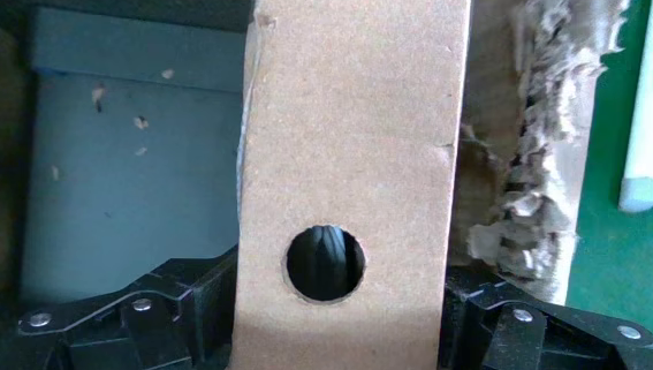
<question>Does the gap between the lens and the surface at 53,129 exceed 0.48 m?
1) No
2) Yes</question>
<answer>1) No</answer>
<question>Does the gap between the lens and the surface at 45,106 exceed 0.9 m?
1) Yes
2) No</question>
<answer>2) No</answer>
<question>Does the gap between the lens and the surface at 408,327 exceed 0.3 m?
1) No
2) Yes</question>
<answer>1) No</answer>
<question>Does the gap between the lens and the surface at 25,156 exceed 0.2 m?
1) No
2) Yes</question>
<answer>2) Yes</answer>
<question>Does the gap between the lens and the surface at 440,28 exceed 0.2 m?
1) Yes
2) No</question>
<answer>2) No</answer>
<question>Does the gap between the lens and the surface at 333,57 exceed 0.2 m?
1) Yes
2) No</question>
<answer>2) No</answer>
